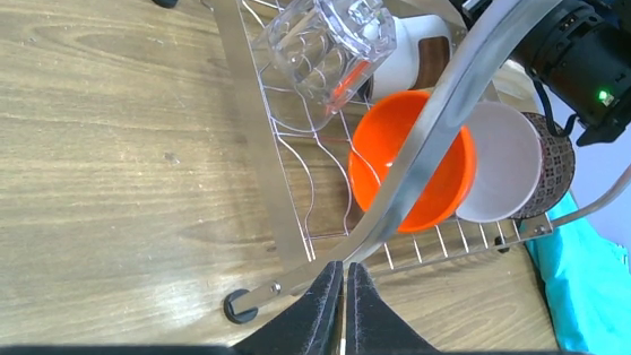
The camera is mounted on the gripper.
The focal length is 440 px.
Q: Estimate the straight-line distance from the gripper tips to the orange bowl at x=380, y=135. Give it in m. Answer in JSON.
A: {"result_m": 0.263}
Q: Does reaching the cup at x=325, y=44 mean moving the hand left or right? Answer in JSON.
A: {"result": "left"}
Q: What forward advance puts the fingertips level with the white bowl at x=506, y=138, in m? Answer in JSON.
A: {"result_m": 0.227}
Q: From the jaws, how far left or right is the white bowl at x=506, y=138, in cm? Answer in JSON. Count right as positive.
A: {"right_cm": 13.3}
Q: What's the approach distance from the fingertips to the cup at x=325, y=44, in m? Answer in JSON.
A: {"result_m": 0.201}
